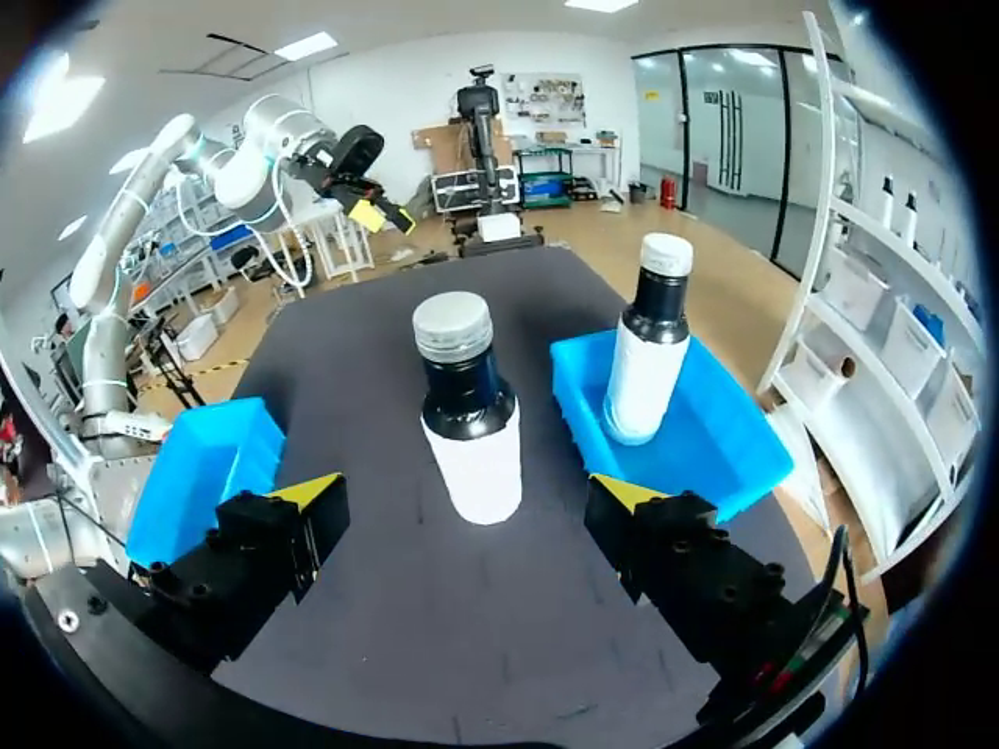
1. open gripper how much for the cap at (453, 323)?
A. 0.130m
B. 0.057m
C. 0.086m
D. 0.037m
D
2. closer to camera: the bottle at (653, 331) or the cap at (453, 323)?
A. the bottle
B. the cap
B
